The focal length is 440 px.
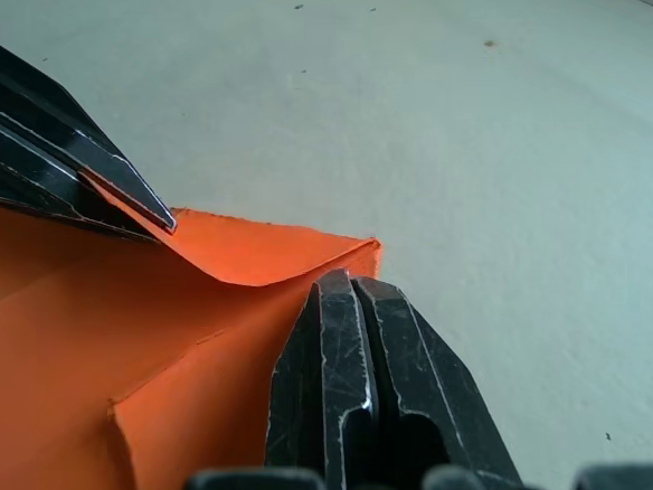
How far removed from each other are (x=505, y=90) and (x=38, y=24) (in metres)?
0.18

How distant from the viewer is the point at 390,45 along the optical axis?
15.6 centimetres

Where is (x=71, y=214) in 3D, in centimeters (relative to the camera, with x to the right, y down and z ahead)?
(-5.9, -0.7, 10.0)

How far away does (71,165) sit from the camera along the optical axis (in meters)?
0.10

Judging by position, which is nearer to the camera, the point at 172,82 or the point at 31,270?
the point at 31,270

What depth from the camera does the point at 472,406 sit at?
0.06 meters

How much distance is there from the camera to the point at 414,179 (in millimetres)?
125

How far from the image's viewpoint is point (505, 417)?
0.297 ft

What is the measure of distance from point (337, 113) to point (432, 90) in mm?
33

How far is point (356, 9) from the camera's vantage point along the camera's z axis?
0.551 feet

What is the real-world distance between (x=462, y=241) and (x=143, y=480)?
0.09 metres

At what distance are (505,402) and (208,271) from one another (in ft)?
0.24

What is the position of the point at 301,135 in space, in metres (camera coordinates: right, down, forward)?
(-0.008, -0.034, 0.136)

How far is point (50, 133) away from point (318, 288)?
68 mm

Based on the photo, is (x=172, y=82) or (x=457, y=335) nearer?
(x=457, y=335)

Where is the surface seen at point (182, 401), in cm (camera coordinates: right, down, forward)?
(-2.9, 3.2, 8.9)

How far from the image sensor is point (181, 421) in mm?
87

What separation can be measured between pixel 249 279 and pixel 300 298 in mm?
13

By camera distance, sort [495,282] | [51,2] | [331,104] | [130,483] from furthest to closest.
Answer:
[51,2] > [331,104] > [495,282] > [130,483]

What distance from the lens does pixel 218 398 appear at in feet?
0.29

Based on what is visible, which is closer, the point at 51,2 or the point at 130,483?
the point at 130,483

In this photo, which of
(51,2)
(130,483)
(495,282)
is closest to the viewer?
(130,483)

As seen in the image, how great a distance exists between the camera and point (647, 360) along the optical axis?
0.09m
